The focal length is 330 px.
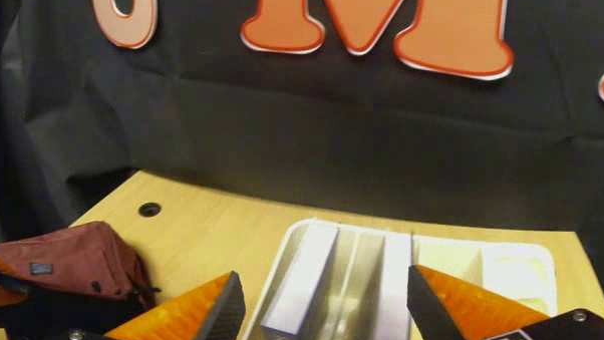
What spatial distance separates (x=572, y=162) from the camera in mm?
408

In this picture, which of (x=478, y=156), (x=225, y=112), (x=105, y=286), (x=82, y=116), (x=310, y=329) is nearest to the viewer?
(x=310, y=329)

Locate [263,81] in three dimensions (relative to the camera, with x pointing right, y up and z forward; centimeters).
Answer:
(-5.9, 15.1, 47.6)

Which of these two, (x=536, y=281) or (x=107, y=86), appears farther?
(x=107, y=86)

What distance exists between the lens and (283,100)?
1.613 feet

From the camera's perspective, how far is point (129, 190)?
2.324 ft

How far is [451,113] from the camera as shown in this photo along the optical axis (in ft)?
1.369

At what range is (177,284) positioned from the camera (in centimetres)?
49.4

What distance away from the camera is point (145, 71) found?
1.777 feet

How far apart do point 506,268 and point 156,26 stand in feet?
2.187

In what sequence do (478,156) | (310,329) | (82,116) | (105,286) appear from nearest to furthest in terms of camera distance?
1. (310,329)
2. (105,286)
3. (478,156)
4. (82,116)

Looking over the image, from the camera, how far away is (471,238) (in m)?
0.587

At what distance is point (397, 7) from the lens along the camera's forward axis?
333 mm

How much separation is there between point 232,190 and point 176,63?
32.2 centimetres

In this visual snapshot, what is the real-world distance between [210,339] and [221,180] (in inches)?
23.51

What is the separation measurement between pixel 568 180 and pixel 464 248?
278 mm

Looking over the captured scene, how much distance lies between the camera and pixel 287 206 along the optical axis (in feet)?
2.242

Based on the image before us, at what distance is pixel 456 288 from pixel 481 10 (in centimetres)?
35.5

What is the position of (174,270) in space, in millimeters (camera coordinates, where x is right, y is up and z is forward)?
(-223, -205, 521)

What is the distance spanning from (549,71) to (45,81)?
3.374 feet

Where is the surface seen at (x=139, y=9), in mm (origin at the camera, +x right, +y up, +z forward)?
(-283, 303, 446)

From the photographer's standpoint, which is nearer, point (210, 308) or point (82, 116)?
point (210, 308)
